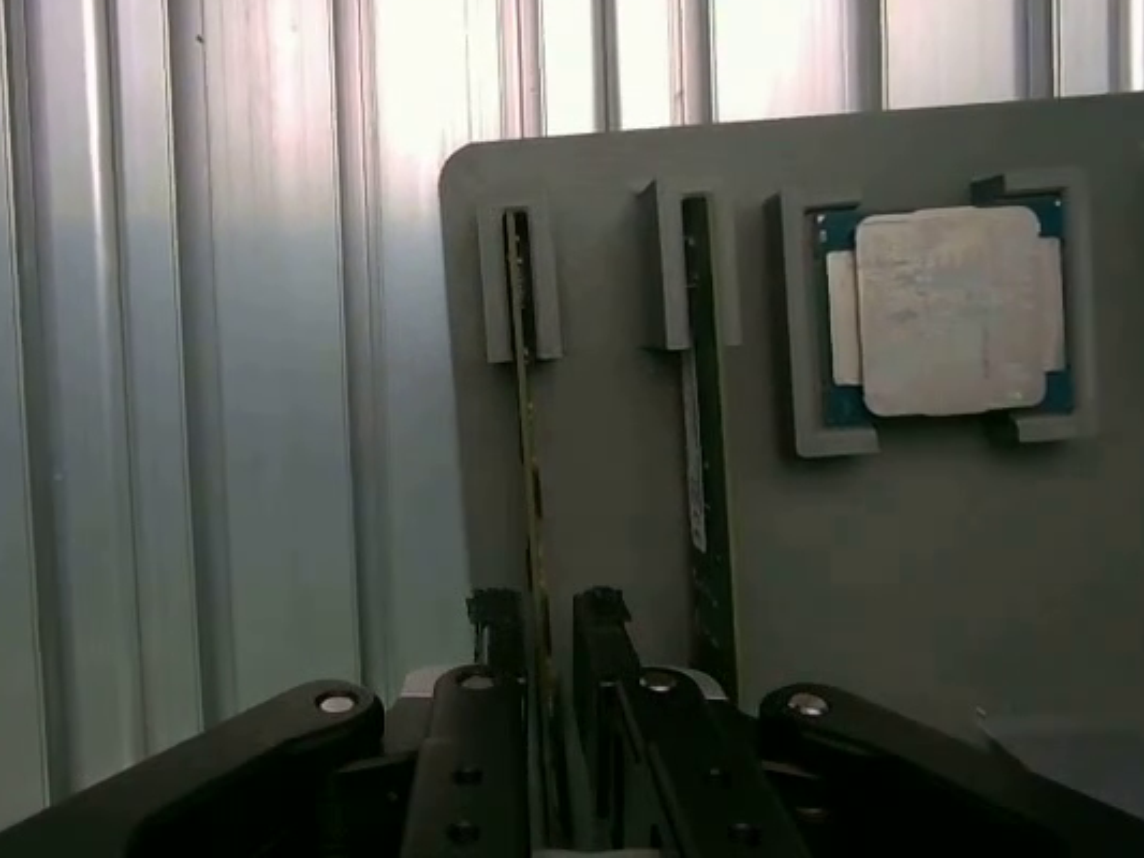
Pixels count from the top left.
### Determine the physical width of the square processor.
about 4.3 centimetres

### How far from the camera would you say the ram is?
about 18.2 centimetres

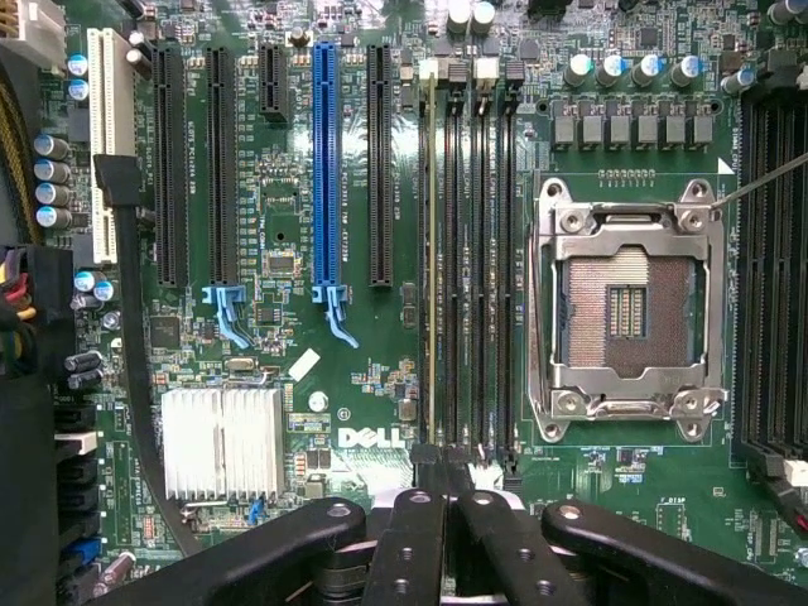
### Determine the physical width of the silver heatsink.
about 4.5 centimetres

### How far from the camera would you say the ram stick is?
about 17.5 centimetres

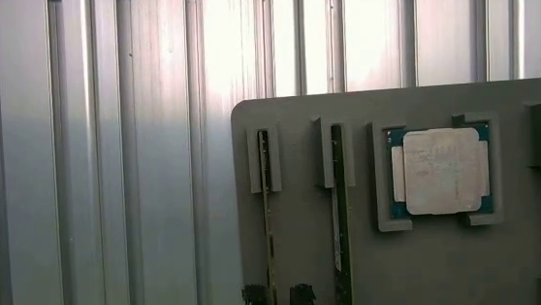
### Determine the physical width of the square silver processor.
about 4.0 centimetres

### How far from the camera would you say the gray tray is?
about 20.8 centimetres

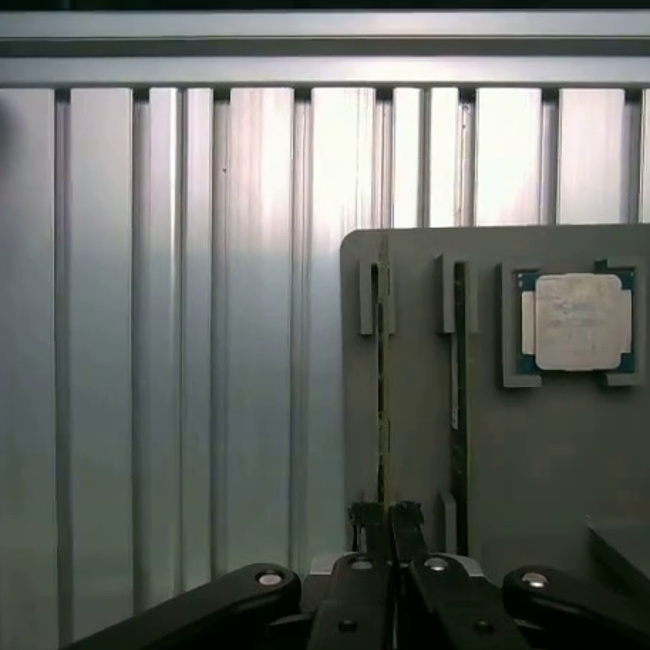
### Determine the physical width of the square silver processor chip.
about 4.2 centimetres

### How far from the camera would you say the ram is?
about 26.5 centimetres

